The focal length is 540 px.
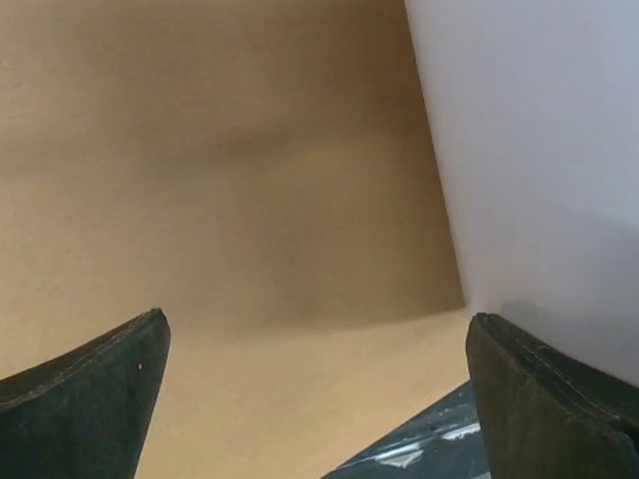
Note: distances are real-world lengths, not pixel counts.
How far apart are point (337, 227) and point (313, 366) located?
0.082 metres

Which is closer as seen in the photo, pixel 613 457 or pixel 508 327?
pixel 613 457

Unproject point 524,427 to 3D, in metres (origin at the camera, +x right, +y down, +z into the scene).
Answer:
(0.040, 0.036, 0.102)

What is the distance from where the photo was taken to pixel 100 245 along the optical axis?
0.748 feet

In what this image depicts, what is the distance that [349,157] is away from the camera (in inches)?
10.24

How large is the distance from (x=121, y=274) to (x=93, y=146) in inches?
2.23

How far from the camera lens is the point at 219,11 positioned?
212 mm

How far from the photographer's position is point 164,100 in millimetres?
216

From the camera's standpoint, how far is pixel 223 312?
265mm

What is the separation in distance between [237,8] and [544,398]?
183mm

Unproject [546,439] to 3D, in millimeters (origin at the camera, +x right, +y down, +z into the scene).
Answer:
(40, 35, 91)

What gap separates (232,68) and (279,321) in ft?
0.416

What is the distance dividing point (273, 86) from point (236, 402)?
16.3cm

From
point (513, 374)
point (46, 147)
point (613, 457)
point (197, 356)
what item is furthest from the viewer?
point (197, 356)

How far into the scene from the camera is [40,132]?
0.204 metres

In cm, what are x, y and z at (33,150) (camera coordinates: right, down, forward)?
(-10.5, -3.3, 20.5)

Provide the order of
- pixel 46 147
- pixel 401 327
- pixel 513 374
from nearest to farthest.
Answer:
pixel 513 374 → pixel 46 147 → pixel 401 327

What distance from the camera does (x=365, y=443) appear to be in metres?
0.343

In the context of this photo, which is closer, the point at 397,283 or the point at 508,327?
the point at 508,327

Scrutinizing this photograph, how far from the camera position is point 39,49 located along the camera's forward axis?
194 millimetres

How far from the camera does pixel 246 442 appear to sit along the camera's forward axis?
0.987 feet

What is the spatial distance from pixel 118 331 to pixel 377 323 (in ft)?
0.656

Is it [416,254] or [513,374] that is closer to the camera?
[513,374]
